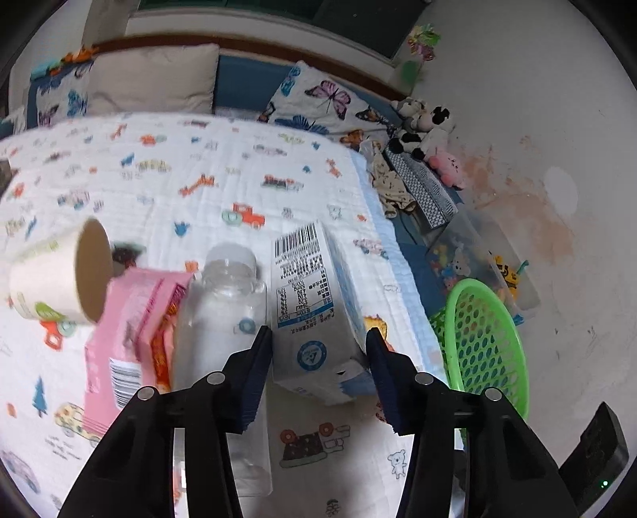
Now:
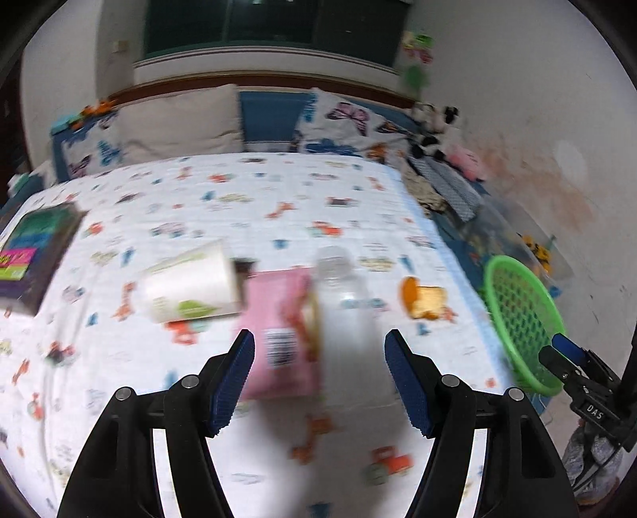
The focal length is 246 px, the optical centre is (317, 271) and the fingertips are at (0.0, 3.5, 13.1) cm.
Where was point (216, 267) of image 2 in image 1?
[69, 264]
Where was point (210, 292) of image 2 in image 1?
[59, 296]
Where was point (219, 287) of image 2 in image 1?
[67, 291]
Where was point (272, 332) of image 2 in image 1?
[112, 362]
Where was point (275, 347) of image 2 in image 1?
[113, 383]
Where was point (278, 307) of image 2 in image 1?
[126, 328]
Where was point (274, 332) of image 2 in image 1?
[113, 363]
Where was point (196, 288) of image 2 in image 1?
[48, 288]
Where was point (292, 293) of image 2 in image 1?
[150, 308]
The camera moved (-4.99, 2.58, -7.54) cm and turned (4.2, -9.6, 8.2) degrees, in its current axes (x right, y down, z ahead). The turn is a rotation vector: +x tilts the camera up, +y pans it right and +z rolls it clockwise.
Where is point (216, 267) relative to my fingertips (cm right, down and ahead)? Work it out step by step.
Match in image 1: (69, 264)
Lens distortion: too large to triangulate
Estimated depth ≈ 18.2 cm
Right of the camera ≈ -7.9 cm
Down from the camera ≈ -0.3 cm
Offset = (right, down, depth) - fingertips = (-7.9, -0.3, 18.2) - (0.0, 3.5, 13.1) = (-7.9, -3.8, 5.1) cm
If I closed now, would that point be between the fingertips? no
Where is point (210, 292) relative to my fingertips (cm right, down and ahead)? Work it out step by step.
Match in image 1: (59, 296)
Lens distortion: too large to triangulate
Estimated depth ≈ 18.0 cm
Right of the camera ≈ -8.5 cm
Down from the camera ≈ 1.7 cm
Offset = (right, down, depth) - fingertips = (-8.5, 1.7, 18.0) - (0.0, 3.5, 13.1) = (-8.5, -1.8, 4.9) cm
If I closed now, would that point be between the fingertips? no
